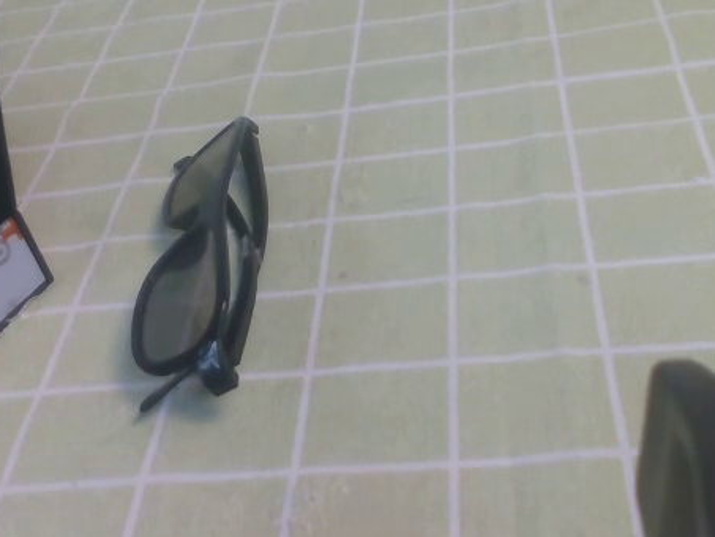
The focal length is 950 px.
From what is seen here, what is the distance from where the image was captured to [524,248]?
0.361 m

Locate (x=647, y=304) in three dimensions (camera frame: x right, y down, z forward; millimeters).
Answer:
(100, 12, 330)

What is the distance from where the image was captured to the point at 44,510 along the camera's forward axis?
310mm

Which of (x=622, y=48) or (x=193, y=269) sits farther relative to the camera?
(x=622, y=48)

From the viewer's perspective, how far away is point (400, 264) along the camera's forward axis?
0.368 metres

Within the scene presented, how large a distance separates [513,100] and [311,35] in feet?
0.446

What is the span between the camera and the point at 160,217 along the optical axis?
1.374ft

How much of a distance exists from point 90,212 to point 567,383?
23.3cm

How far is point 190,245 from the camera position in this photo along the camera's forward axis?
1.176 feet

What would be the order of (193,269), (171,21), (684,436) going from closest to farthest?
(684,436)
(193,269)
(171,21)

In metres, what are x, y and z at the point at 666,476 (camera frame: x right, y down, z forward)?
(0.035, 0.023, 0.109)

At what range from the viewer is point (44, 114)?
0.511 meters

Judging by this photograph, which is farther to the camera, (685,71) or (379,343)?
(685,71)

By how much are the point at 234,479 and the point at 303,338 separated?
62mm

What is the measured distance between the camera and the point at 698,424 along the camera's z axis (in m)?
0.097

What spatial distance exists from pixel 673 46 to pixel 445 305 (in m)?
0.189

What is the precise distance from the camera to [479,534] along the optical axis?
0.275 meters

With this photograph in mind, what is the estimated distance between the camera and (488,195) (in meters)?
0.389

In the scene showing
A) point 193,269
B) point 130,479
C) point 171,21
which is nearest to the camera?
point 130,479

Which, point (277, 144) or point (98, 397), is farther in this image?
point (277, 144)

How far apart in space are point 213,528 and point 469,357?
101 millimetres

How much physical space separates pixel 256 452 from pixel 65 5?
1.337ft

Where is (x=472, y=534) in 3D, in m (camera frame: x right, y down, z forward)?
(0.033, 0.076, 0.276)
